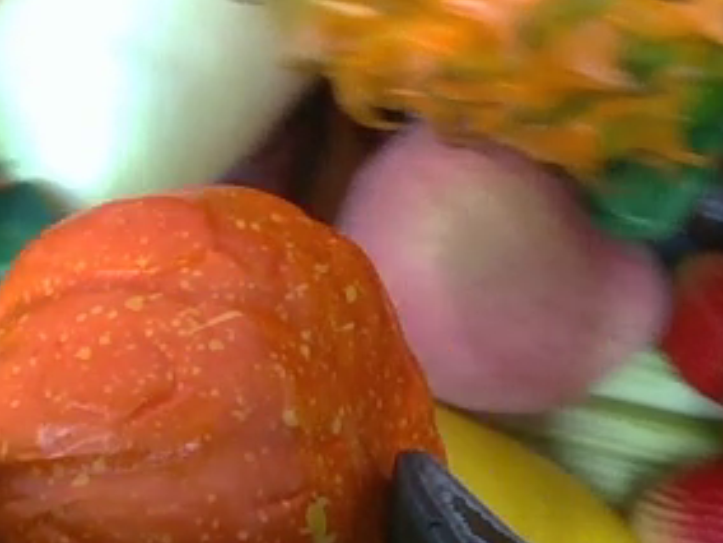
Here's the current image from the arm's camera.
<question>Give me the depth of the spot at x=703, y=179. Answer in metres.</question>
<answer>0.222 m</answer>
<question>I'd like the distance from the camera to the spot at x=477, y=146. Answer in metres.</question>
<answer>0.229 m</answer>
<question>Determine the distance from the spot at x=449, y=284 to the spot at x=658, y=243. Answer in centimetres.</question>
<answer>5.8 cm</answer>
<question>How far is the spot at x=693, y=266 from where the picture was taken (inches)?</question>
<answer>10.3 in</answer>
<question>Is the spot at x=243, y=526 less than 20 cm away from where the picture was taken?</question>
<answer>yes</answer>
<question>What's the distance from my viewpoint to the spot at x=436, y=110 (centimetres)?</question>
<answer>20.1 cm</answer>
